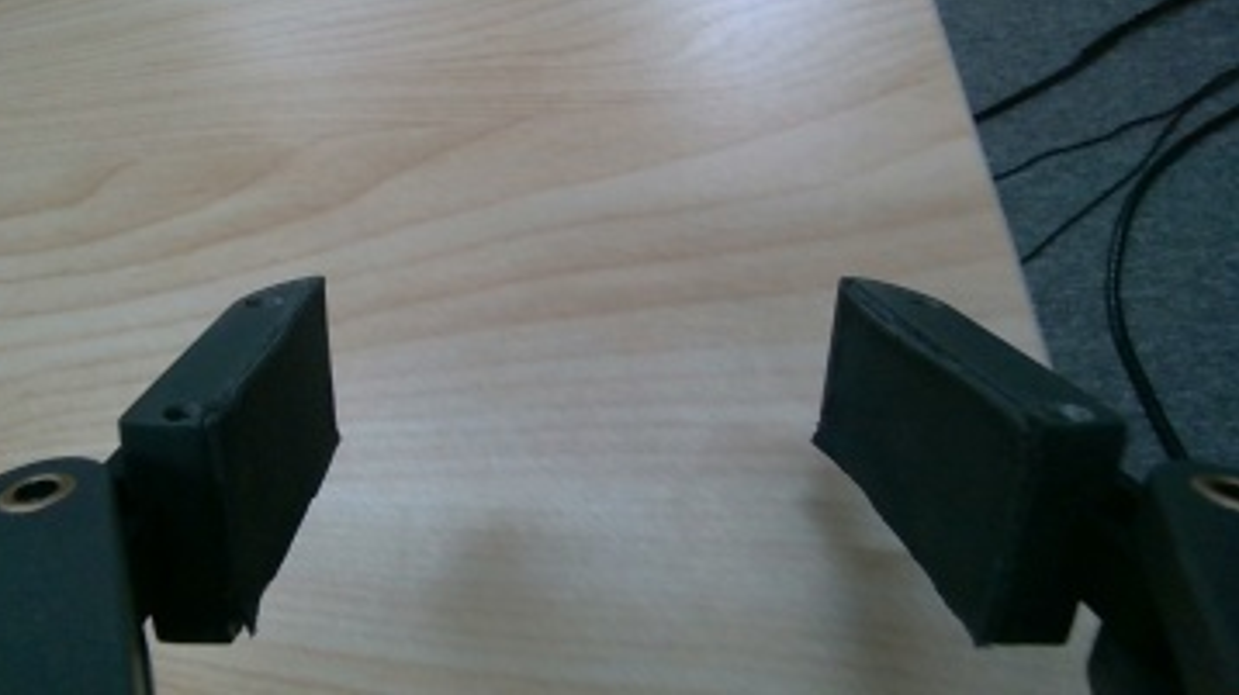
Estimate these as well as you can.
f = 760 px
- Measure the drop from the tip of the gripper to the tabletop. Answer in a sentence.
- The drop is 2.2 centimeters.
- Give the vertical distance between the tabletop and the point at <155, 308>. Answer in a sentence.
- It's 0.0 centimeters up.
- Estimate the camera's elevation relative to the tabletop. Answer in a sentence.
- It's 11.8 centimeters up.
